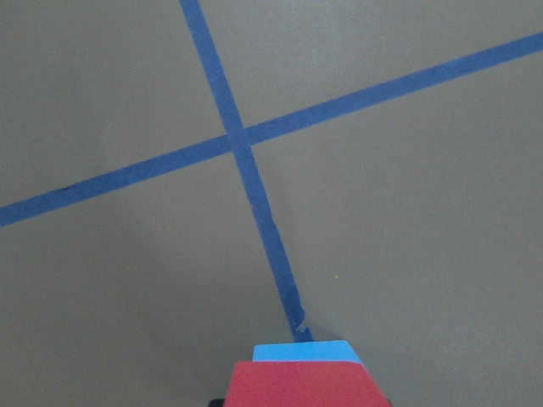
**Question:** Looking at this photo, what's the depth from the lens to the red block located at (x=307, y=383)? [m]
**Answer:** I'd estimate 0.138 metres.

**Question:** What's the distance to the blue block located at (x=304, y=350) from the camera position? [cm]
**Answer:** That's 19.4 centimetres.

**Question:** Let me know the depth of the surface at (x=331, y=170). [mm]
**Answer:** Its depth is about 213 millimetres.

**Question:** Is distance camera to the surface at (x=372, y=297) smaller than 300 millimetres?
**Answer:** Yes

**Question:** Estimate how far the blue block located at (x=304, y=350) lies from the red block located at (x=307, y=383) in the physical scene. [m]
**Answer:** 0.057 metres or so.

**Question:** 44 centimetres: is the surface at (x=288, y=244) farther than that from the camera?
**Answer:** No

